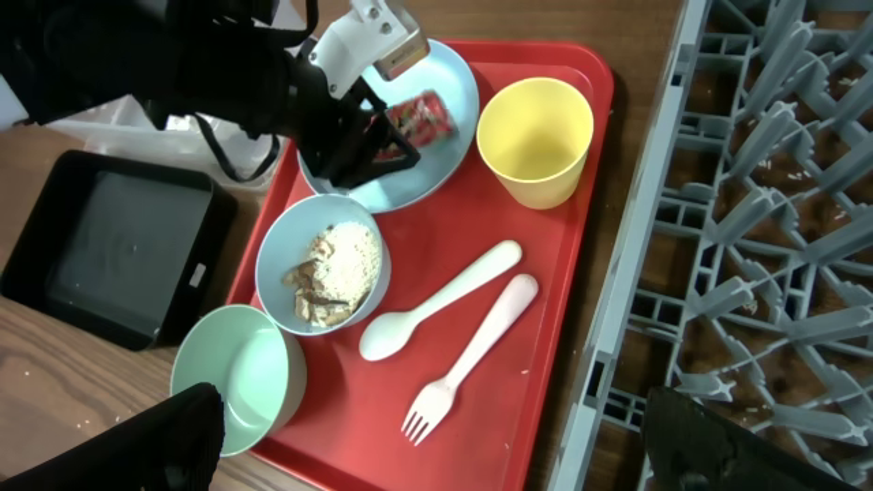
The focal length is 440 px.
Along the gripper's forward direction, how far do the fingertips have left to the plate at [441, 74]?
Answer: 38.2 centimetres
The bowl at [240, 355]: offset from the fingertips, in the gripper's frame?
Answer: 18.1 centimetres to the left; 19.4 centimetres down; 25.9 centimetres forward
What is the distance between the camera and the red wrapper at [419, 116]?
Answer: 38.9 centimetres
